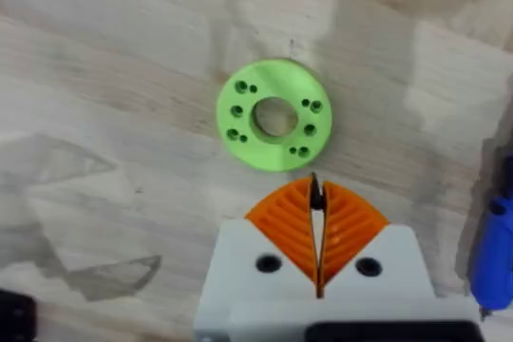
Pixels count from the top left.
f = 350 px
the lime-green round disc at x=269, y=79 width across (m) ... 0.088
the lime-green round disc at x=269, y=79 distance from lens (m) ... 0.256
